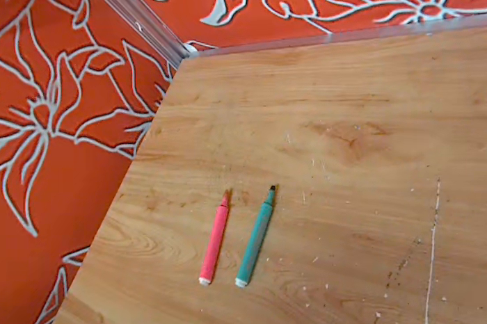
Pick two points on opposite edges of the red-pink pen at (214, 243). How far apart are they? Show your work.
Real size: about 12.4 cm
Edges: (204, 284), (229, 189)
Size in pixels = sqrt((229 - 204)^2 + (284 - 189)^2) = 98 px
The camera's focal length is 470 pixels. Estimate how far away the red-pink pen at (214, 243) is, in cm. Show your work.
Distance from the camera = focal length * real size / size in pixels = 470 * 12.4 / 98 = 59.5 cm
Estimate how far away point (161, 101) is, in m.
0.933
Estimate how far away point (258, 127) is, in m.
0.682
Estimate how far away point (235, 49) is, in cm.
84.4
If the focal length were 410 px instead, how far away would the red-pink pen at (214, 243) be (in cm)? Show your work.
Distance from the camera = focal length * real size / size in pixels = 410 * 12.4 / 98 = 51.9 cm
